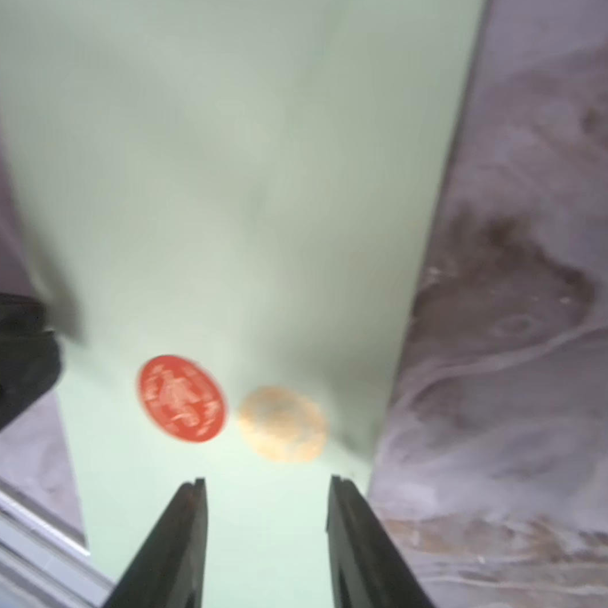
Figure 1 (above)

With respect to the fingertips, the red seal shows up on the left side of the frame.
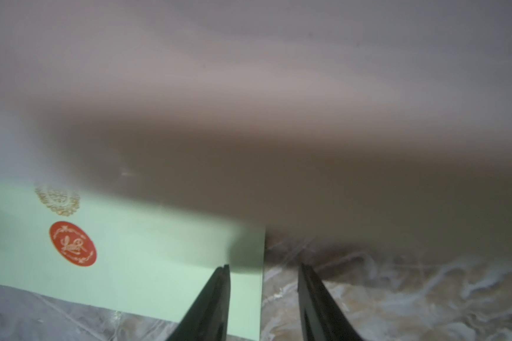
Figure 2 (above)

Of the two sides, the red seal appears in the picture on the left.
